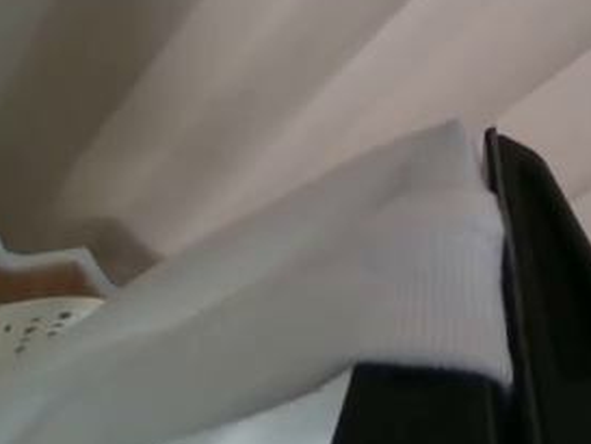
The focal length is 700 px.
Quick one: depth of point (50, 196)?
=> 1167 mm
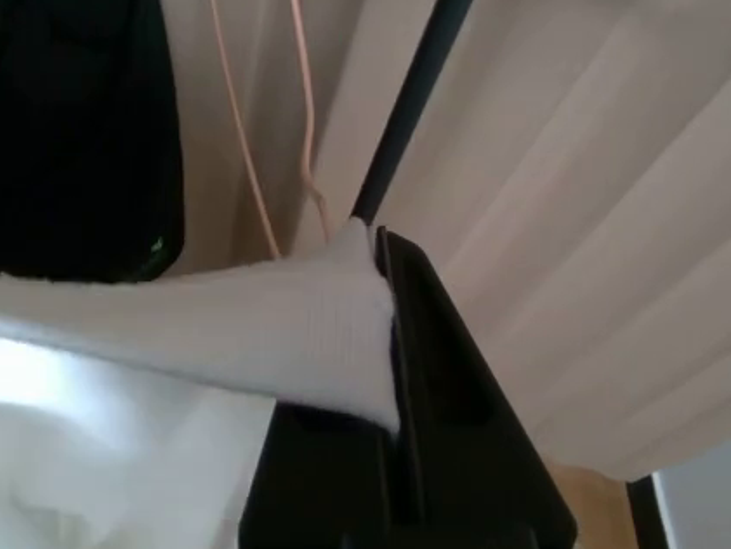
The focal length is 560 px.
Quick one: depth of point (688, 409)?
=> 1196 mm
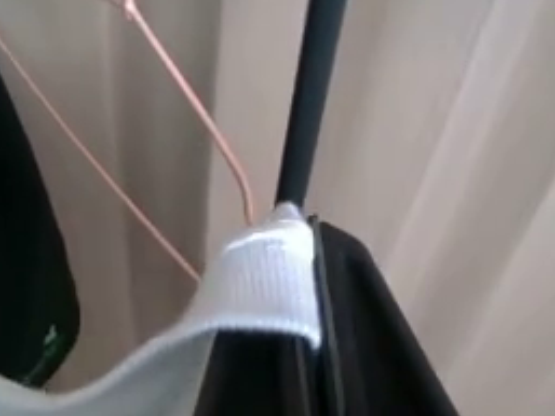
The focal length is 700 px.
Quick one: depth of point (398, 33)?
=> 679 mm
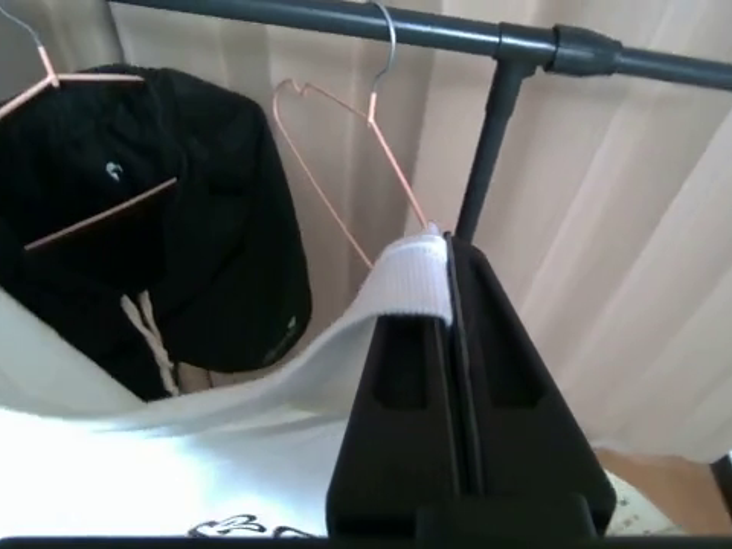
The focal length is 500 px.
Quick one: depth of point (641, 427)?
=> 1310 mm
